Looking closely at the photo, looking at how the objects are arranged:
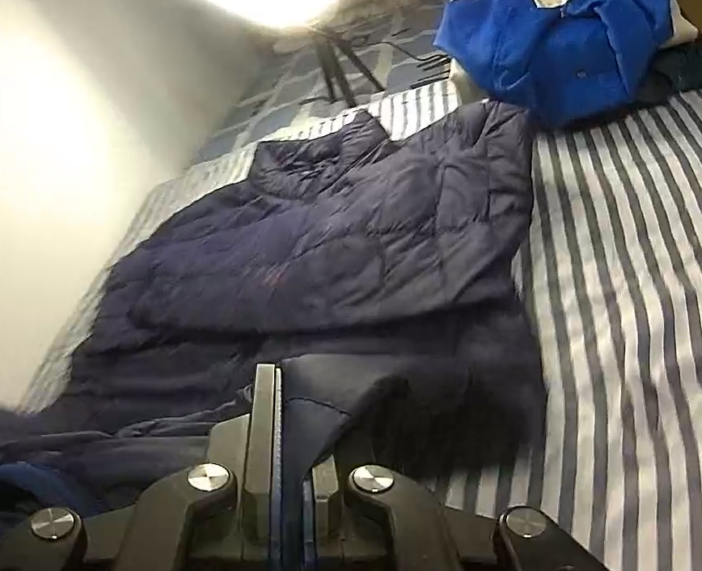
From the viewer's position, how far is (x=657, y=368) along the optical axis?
0.281 meters

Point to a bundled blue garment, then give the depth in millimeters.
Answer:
[556,42], 461 millimeters

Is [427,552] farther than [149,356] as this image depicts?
No

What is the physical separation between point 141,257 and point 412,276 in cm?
44.7

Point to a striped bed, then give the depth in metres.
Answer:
(678, 300), 0.303 metres

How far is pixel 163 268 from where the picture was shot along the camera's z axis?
619mm

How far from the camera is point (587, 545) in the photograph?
0.232 meters

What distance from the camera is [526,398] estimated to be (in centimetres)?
30.0

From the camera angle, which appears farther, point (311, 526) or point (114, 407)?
point (114, 407)

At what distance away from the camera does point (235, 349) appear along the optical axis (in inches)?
18.28

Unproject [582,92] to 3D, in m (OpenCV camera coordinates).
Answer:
(0.249, -0.192, 0.454)

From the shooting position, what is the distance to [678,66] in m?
0.415

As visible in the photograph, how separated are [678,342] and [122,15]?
110.4cm

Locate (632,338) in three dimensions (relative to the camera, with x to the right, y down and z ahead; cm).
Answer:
(19.6, 4.0, 30.5)

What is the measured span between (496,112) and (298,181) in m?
0.272

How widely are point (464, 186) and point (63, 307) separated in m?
0.648

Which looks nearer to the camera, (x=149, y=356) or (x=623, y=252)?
(x=623, y=252)

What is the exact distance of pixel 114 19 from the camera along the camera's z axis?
0.852m

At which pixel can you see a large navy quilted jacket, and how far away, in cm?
(340, 244), 47.1 cm

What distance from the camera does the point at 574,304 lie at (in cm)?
35.0
